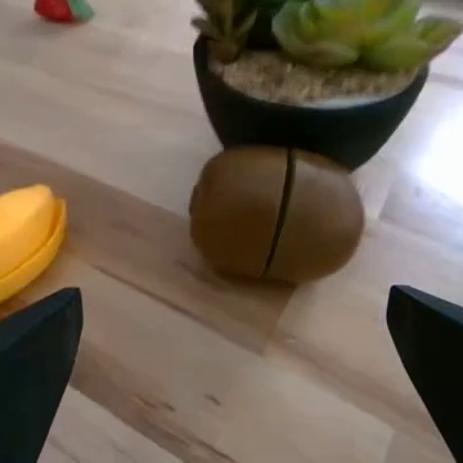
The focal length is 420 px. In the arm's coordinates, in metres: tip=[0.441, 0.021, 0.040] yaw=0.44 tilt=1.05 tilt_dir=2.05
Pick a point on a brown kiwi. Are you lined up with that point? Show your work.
Brown kiwi: at (277, 211)
Spot straight below the gripper: (241, 377)
Error right in the image ≈ 0.014 m
Error up in the image ≈ 0.042 m
Image right, in the arm's axes = (cos(yaw), sin(yaw)) = (cos(0.44), sin(0.44)) = (0.905, 0.426)
Image up, in the arm's axes = (-sin(yaw), cos(yaw)) = (-0.426, 0.905)
Move = error right · image right + error up · image up = 0.014 · (0.905, 0.426) + 0.042 · (-0.426, 0.905) = (-0.005, 0.044) m
New position = tip + move = (0.441, 0.021) + (-0.005, 0.044) = (0.436, 0.065) m
Length of the move = √((-0.005)² + 0.044²) = 0.044 m
Lined up (within 0.02 m)? 0.044 ≥ 0.02, so no
